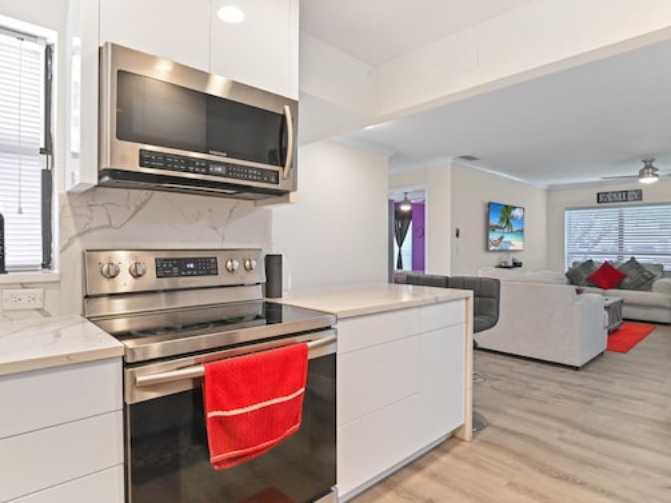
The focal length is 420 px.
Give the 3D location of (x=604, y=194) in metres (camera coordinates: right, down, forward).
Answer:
(5.00, -1.06, 7.65)

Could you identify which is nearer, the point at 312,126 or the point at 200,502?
the point at 200,502

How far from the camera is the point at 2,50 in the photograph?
1.78 meters

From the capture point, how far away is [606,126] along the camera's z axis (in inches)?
168

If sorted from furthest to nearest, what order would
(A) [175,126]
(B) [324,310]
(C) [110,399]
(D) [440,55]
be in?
(D) [440,55]
(B) [324,310]
(A) [175,126]
(C) [110,399]

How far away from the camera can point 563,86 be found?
128 inches

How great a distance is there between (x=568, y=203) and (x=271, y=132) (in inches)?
315

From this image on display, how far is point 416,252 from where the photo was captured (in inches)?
393

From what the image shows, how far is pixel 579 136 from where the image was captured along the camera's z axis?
469 centimetres

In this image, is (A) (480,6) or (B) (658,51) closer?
(A) (480,6)

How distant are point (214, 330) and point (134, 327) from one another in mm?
311

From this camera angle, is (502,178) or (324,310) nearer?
(324,310)

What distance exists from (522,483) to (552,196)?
24.6 feet

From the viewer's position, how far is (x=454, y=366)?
2474 millimetres

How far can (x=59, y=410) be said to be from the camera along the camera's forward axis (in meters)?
1.13

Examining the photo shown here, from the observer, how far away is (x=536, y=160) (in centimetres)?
598

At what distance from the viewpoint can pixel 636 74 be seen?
3007mm

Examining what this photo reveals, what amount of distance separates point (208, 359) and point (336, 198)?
116 inches

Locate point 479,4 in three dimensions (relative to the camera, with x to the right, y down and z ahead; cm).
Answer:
(73, -125, 212)

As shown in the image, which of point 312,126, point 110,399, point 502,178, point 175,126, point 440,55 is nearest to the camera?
point 110,399

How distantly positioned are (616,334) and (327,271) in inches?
169

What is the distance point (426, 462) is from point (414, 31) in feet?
7.99

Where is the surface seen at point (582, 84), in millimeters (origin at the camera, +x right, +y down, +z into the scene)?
(1923, -1297, 3217)
